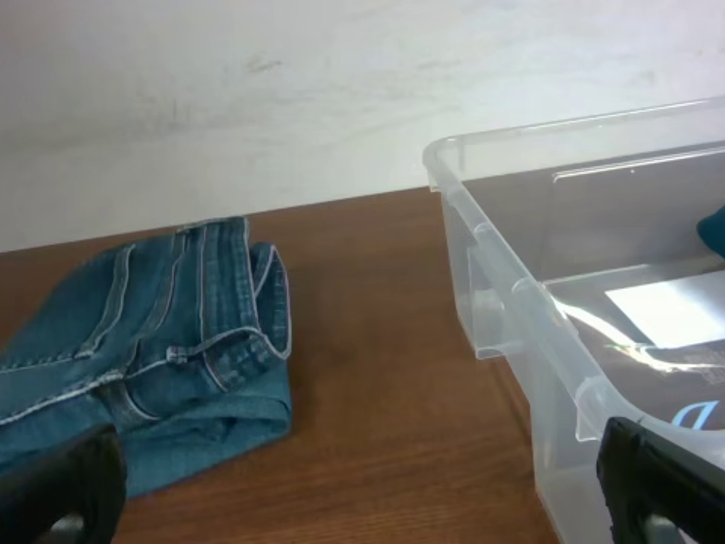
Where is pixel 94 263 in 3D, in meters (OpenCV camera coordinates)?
(-0.231, -0.007, 0.421)

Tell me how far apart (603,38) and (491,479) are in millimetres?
521

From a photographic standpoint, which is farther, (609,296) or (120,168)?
(120,168)

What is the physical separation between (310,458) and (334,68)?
1.394ft

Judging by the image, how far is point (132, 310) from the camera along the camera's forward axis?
362 millimetres

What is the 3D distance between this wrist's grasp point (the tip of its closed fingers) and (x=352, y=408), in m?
0.238

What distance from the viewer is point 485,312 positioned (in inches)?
12.88

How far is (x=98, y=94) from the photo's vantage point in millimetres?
545

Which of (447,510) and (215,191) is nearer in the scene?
(447,510)

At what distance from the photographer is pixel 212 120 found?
1.864ft

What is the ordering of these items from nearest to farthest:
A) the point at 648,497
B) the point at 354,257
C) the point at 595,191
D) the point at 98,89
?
the point at 648,497
the point at 595,191
the point at 354,257
the point at 98,89

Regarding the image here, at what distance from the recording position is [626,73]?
1.899 feet

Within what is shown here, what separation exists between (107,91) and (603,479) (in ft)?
1.994

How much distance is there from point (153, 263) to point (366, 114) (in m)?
0.304

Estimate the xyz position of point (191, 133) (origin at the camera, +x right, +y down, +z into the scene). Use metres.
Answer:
(-0.201, -0.162, 0.574)

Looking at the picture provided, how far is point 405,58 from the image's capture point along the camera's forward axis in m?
0.550

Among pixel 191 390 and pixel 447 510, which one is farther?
pixel 191 390

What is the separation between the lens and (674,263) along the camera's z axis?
1.340 feet

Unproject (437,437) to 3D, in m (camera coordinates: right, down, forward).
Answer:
(0.046, 0.101, 0.298)

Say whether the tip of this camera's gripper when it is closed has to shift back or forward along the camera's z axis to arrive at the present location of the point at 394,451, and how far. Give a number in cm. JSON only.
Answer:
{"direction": "forward", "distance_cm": 19.9}

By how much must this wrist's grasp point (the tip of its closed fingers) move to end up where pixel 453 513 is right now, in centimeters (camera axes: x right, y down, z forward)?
(4.8, 9.3, 16.1)

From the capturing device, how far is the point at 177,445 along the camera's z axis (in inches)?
11.49

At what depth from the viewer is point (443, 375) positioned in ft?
1.119

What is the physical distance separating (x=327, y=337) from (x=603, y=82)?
463 millimetres

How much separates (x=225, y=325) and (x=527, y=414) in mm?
200

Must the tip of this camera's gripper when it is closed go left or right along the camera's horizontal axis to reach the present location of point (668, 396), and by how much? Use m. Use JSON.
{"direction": "right", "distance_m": 0.189}

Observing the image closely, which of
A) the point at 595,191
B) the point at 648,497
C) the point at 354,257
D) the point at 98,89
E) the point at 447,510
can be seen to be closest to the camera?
the point at 648,497
